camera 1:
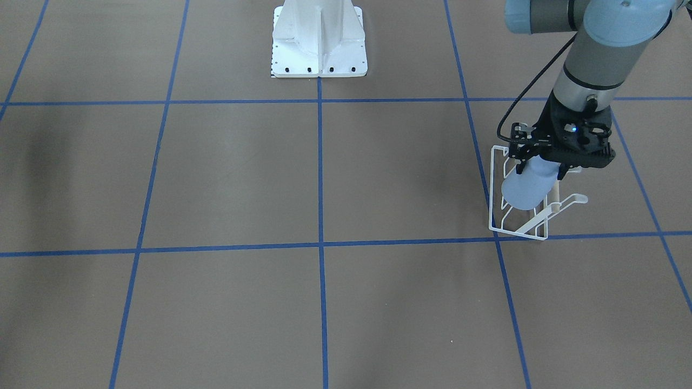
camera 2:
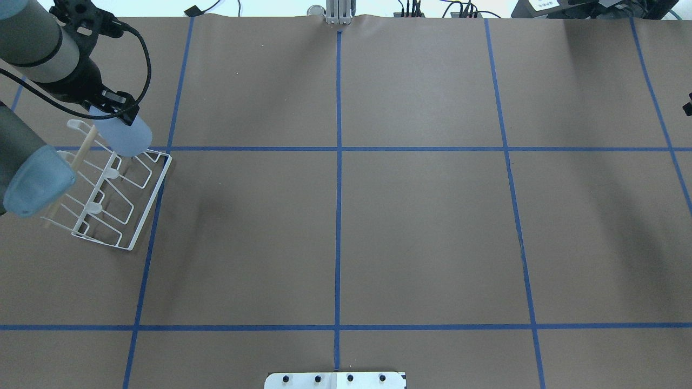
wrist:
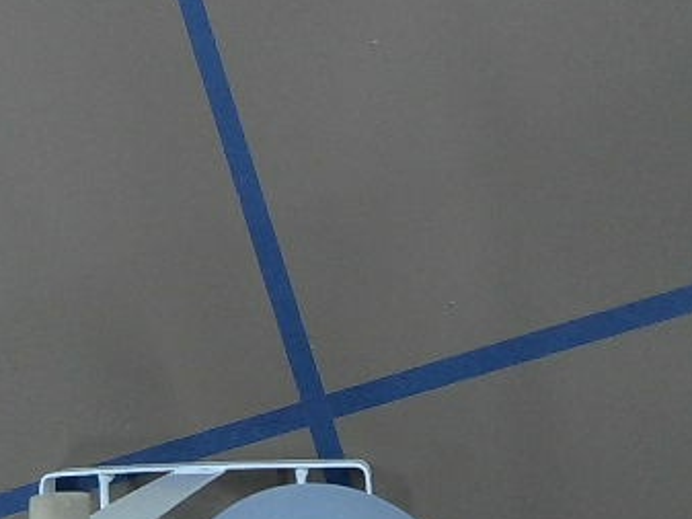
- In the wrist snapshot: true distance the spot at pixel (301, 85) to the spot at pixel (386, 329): 4.2 in
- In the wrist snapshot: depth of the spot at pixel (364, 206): 15.3 in
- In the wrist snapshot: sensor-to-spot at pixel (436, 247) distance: 15.1 in
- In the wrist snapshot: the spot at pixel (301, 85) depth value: 15.5 in
